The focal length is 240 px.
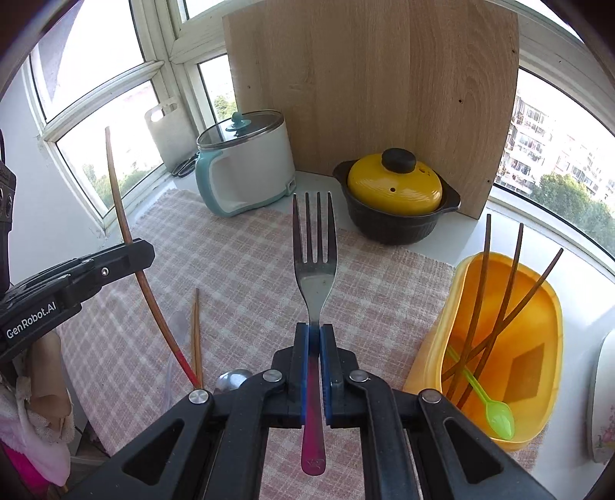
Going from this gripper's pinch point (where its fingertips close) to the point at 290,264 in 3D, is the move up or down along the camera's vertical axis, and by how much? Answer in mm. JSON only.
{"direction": "up", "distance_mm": 41}

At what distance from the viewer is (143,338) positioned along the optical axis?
29.8cm

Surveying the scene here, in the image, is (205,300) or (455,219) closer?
(205,300)

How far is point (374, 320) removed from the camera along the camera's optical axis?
0.281 m

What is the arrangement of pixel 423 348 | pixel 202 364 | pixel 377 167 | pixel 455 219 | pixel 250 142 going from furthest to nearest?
1. pixel 455 219
2. pixel 250 142
3. pixel 377 167
4. pixel 202 364
5. pixel 423 348

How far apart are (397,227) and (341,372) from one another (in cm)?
25.7

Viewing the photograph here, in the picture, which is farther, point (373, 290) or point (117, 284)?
point (117, 284)

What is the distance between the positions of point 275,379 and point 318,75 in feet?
1.479

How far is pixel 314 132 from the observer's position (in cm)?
41.5

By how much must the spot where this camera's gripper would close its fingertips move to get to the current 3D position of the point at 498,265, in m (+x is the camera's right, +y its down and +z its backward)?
(0.156, -0.038, -0.022)

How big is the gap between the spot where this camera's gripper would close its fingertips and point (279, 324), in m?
0.173

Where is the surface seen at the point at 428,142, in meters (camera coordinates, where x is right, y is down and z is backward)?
(0.199, -0.210, -0.321)

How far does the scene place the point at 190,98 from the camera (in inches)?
20.61

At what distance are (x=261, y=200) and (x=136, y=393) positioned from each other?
0.395m

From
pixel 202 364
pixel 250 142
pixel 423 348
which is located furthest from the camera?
pixel 250 142

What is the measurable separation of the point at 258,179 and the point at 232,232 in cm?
10.4

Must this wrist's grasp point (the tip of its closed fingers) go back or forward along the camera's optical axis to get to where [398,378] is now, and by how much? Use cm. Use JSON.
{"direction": "forward", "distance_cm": 10.5}

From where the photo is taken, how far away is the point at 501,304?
169 millimetres

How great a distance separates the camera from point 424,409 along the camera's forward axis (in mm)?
59

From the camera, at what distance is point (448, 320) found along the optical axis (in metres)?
0.133

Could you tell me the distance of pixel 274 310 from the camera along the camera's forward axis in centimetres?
30.6

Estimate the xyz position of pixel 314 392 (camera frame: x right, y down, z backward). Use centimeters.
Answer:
(0.2, 5.6, -9.6)

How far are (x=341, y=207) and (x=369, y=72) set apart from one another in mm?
251

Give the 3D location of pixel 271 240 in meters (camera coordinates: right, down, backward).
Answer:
(-0.063, -0.043, -0.380)

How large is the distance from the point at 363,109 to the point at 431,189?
0.188 meters

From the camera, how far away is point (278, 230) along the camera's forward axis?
0.392 meters
